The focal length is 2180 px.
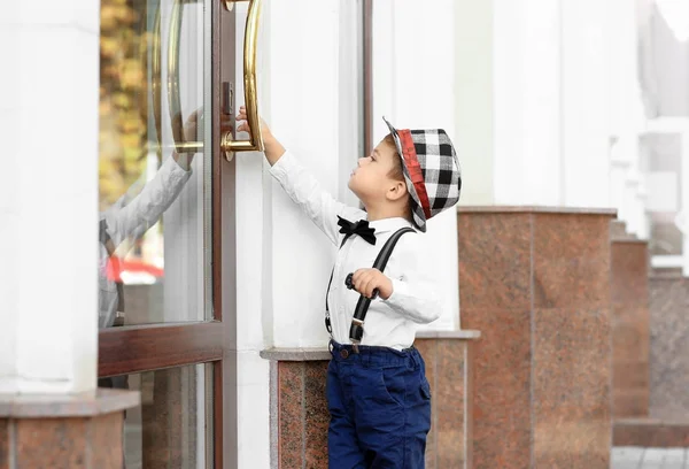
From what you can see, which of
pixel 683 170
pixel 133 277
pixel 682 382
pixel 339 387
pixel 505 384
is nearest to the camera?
pixel 133 277

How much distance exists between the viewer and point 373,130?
8.46m

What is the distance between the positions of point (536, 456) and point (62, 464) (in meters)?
6.83

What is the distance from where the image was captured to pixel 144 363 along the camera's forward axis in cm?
526

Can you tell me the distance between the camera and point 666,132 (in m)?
22.4

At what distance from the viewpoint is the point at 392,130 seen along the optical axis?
6521 millimetres

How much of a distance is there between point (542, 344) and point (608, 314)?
60cm

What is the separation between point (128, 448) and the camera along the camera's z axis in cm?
530

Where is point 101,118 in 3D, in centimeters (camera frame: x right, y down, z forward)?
(-57, -27, 510)

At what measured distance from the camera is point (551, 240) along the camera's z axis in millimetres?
10847

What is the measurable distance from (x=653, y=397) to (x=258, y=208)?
11018mm

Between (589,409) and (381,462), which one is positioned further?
(589,409)

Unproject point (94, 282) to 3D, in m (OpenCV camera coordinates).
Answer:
(-0.50, 0.10, 4.41)

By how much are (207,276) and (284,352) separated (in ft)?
1.64

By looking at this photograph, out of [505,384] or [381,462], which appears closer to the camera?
[381,462]

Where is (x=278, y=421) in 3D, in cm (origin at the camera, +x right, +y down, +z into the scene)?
(-20, 58, 673)

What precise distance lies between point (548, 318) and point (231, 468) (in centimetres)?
441

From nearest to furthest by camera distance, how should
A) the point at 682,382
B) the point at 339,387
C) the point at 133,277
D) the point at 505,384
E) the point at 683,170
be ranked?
the point at 133,277
the point at 339,387
the point at 505,384
the point at 682,382
the point at 683,170

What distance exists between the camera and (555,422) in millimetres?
10834

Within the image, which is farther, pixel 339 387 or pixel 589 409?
pixel 589 409

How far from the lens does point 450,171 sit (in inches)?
260

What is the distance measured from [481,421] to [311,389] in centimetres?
395

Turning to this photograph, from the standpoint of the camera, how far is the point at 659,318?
17.5 m
